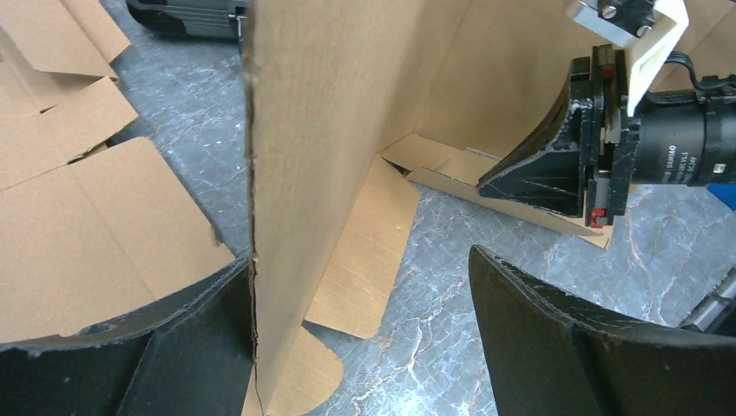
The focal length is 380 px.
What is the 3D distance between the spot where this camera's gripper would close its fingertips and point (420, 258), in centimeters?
18.9

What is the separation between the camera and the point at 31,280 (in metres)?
0.239

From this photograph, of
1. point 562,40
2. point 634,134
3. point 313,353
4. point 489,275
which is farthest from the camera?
point 562,40

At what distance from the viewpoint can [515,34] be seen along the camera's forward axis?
30.5 cm

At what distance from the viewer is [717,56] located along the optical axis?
26.1cm

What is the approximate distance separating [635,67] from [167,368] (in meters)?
0.228

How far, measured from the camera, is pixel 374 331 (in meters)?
0.279

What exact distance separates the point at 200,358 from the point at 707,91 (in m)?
0.271

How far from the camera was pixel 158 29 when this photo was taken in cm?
36.2

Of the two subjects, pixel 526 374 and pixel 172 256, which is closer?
pixel 526 374

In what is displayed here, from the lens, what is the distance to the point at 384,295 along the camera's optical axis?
0.967ft

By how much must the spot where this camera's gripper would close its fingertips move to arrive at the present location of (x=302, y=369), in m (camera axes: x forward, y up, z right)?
(0.105, -0.091, -0.047)

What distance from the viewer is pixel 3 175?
264 millimetres

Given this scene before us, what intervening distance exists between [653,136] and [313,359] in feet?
0.825

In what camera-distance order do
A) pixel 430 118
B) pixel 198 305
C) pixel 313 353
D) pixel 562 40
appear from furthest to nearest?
pixel 430 118
pixel 562 40
pixel 313 353
pixel 198 305

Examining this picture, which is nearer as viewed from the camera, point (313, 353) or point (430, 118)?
point (313, 353)

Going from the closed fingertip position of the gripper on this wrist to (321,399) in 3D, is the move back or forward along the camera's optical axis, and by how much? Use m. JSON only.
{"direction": "forward", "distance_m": 0.103}

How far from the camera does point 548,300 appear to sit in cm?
9.0

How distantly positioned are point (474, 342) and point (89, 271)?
286mm

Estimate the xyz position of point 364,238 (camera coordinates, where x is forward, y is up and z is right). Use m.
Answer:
(0.310, -0.024, -0.007)

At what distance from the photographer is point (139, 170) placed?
0.277m

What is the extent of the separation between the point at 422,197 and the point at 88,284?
0.888 feet

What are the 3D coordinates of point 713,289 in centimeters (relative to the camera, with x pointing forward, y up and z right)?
(39.7, -8.5, 36.2)

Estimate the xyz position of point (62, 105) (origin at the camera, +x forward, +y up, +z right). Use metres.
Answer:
(0.295, 0.083, -0.247)

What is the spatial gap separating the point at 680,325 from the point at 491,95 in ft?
0.960

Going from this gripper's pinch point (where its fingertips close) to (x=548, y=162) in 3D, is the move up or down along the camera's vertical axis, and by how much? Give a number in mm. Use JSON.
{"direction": "up", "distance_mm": 51}

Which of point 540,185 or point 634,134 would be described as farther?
point 540,185
